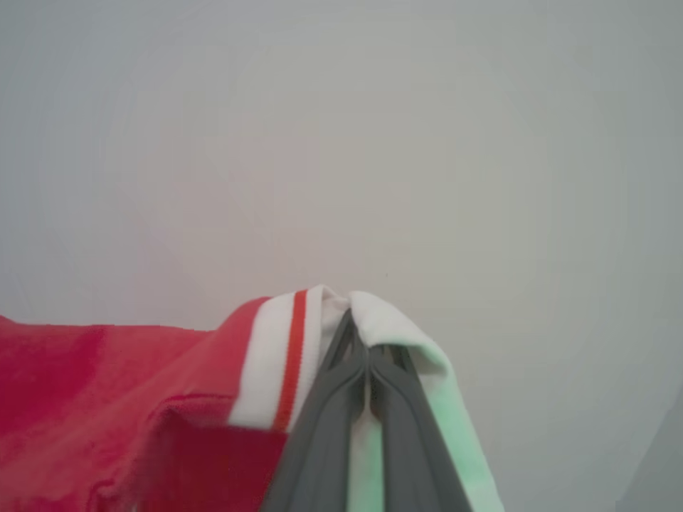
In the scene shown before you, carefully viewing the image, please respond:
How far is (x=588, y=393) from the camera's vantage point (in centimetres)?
21.9

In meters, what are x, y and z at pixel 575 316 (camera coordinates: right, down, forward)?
(0.162, 0.042, 0.231)

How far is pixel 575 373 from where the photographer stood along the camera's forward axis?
0.726 ft

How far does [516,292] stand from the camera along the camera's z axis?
0.793ft

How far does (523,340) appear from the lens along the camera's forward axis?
228mm

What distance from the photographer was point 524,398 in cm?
22.6

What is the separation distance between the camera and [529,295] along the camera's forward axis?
0.786ft

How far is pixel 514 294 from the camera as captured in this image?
9.48 inches

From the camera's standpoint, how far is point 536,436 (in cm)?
22.7

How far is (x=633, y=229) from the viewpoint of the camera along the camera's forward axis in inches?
9.83

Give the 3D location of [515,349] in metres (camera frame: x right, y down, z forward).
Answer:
(0.117, 0.063, 0.229)

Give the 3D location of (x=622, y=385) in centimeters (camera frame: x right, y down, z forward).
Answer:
(19.4, 9.0, 22.6)
